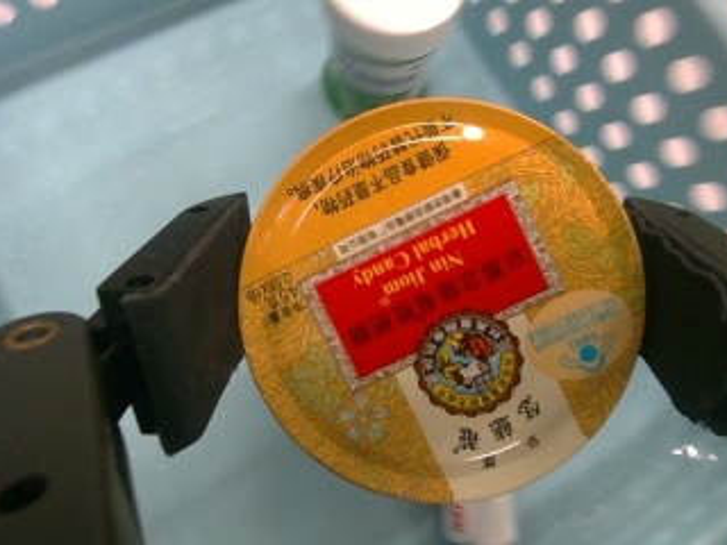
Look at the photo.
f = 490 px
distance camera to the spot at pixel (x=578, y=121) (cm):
15.9
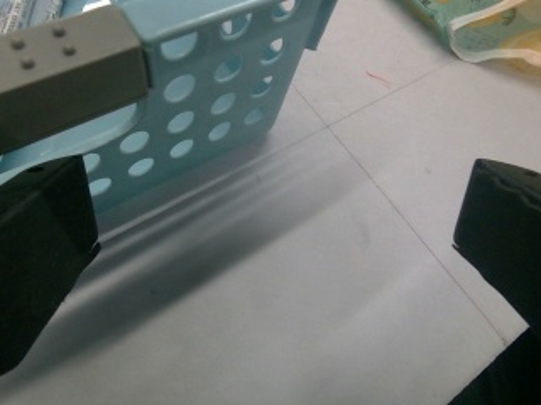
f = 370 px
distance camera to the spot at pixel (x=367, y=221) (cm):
14.9
